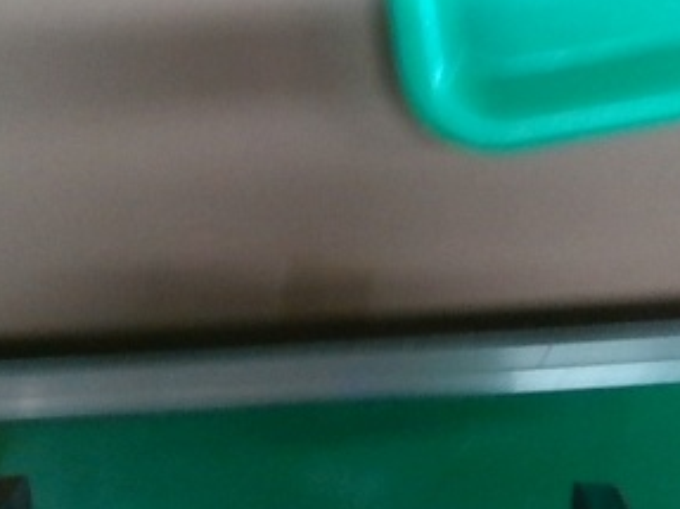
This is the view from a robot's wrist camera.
- Depth of the point at 178,318 minus depth of the point at 373,372?
[a] 44 mm
[b] 63 mm
- b
- Depth of the point at 413,155 minus depth of the point at 411,415?
[a] 28 mm
[b] 46 mm
- b
- Let me know the depth of the point at 479,313.
[a] 555 mm
[b] 320 mm
- b
- Range to the point at 271,88?
[a] 913 mm
[b] 293 mm
[c] 517 mm
- b
